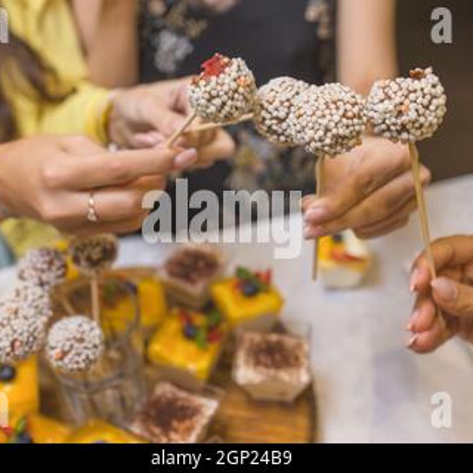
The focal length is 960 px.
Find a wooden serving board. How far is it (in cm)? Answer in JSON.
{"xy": [247, 410], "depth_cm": 67.2}
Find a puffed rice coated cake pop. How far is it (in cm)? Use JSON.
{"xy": [328, 120], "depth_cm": 48.0}
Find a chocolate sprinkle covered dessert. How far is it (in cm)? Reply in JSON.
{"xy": [175, 416], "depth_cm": 64.5}
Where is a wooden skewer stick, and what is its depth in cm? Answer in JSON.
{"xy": [422, 209], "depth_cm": 51.3}
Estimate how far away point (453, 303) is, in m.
0.561
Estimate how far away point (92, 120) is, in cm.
78.6
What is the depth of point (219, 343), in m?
0.697
